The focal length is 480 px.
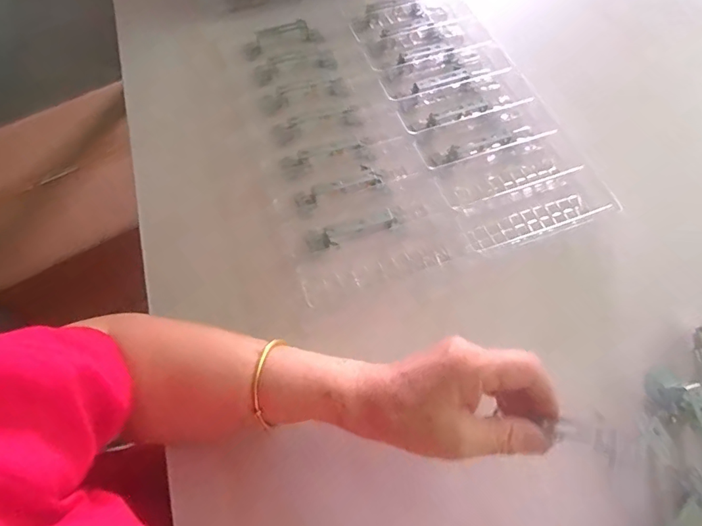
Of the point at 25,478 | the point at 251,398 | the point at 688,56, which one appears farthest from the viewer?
the point at 688,56

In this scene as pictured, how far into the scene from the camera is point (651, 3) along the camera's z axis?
70.8 centimetres

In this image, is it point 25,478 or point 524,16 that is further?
point 524,16

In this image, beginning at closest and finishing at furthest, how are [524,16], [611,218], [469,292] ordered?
[469,292], [611,218], [524,16]

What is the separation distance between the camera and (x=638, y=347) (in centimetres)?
45.0

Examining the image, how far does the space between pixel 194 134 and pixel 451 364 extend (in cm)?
42.0

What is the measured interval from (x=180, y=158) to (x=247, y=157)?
0.082 metres

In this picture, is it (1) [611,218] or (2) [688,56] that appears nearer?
(1) [611,218]

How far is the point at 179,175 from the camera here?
54.2cm

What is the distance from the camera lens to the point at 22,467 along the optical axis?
234 millimetres

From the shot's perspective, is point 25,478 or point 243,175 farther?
point 243,175

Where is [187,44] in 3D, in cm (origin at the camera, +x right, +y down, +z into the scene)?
(-22.7, -30.3, 63.1)

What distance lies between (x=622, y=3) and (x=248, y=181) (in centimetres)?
66.0

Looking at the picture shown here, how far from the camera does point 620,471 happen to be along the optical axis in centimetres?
39.2

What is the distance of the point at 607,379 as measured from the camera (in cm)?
43.6

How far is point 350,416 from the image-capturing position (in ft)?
1.107

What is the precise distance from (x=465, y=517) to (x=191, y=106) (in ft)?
1.742

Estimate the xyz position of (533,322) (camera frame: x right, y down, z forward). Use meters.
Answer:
(0.170, 0.054, 0.455)

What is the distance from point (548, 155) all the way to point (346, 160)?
235 millimetres

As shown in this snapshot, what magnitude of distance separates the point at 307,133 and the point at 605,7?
1.847ft

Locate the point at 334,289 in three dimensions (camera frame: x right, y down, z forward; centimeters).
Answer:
(-1.7, 2.5, 47.2)

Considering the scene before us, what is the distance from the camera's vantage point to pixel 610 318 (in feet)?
1.512

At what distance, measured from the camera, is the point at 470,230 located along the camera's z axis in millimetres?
502
